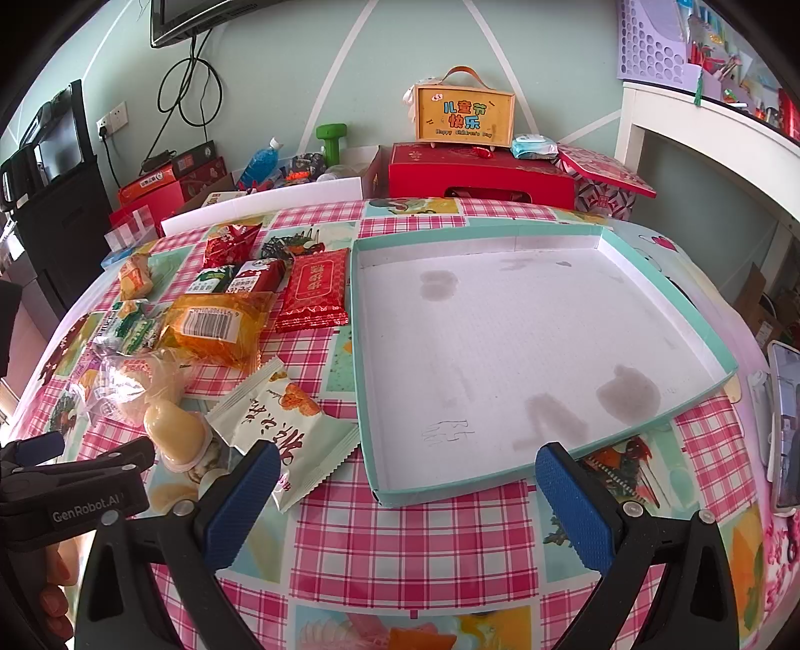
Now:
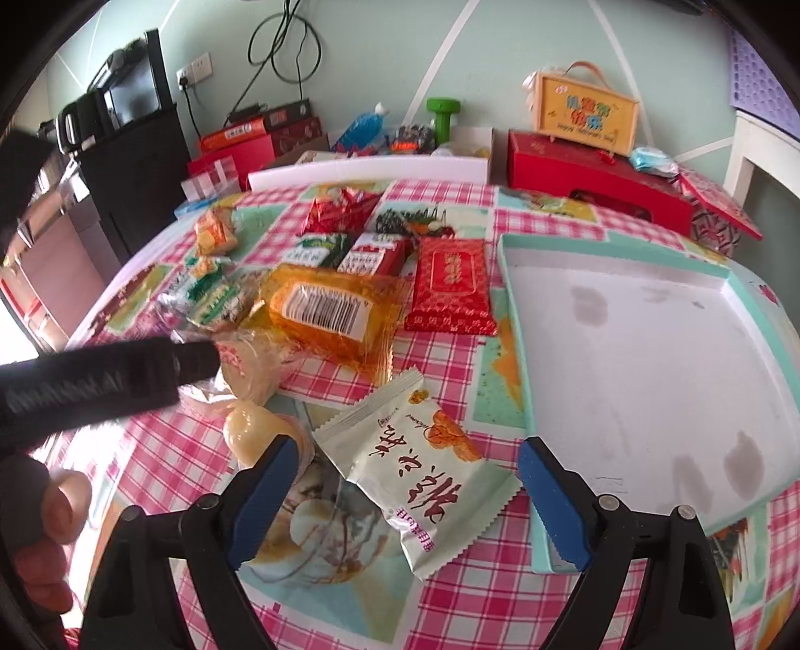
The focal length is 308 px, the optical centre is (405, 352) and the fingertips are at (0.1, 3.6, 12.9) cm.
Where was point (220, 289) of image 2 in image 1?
[140, 324]
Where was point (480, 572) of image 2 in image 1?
[340, 512]
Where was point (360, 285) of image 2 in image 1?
[232, 301]
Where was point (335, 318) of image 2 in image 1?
[215, 328]
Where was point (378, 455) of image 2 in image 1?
[247, 422]
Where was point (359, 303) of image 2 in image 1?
[232, 314]
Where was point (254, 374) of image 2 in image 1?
[158, 376]
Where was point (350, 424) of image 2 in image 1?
[230, 405]
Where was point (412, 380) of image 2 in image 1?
[274, 366]
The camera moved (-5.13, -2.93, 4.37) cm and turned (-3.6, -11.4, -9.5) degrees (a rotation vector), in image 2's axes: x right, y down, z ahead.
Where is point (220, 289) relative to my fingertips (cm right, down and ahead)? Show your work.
Match in image 1: (140, 324)
Lens distortion: too large to triangulate
Estimated depth ~ 22.3 cm
Right of the camera ~ -15.6 cm
Down from the camera ~ -5.4 cm
Offset = (right, down, depth) - fingertips = (-15.6, -5.4, 22.3) - (0.1, 3.6, 12.9) = (-15.7, -9.0, 9.4) cm
Between the fingers? no
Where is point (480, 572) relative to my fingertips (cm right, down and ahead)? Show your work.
Match in image 1: (340, 512)
Lens distortion: too large to triangulate
Estimated depth ~ 11.0 cm
Right of the camera ~ 3.4 cm
Down from the camera ~ 9.9 cm
Offset = (right, down, depth) - fingertips = (3.4, 9.9, 11.0) - (0.1, 3.6, 12.9) = (3.3, 6.3, -1.9) cm
Between the fingers? no
